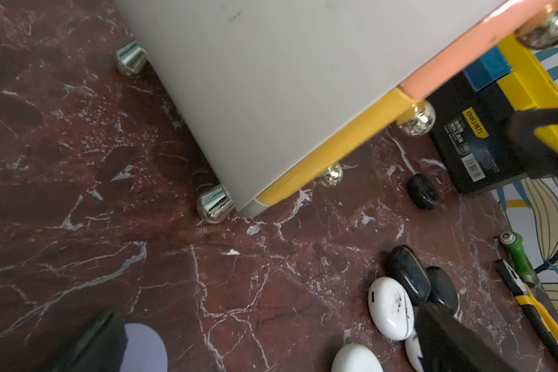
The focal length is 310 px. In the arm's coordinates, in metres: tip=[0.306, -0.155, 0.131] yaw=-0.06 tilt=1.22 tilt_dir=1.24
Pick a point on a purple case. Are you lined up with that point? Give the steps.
Purple case: pixel (145, 364)
Going straight down, the gripper lands at: (160, 348)
Error right in the image ≈ -0.007 m
Error up in the image ≈ -0.006 m
Image right, in the arm's axes = (cos(yaw), sin(yaw)) = (cos(-0.06), sin(-0.06)) = (0.998, -0.060)
Image up, in the arm's axes = (-sin(yaw), cos(yaw)) = (0.060, 0.998)
Move = error right × image right + error up × image up = -0.007 × (0.998, -0.060) + (-0.006) × (0.060, 0.998) = (-0.007, -0.006) m
Goal = tip + move = (0.306, -0.155) + (-0.007, -0.006) = (0.299, -0.161) m
Distance to move = √((-0.007)² + (-0.006)²) = 0.009 m
Lined up (within 0.02 m)? 0.009 < 0.02, so yes
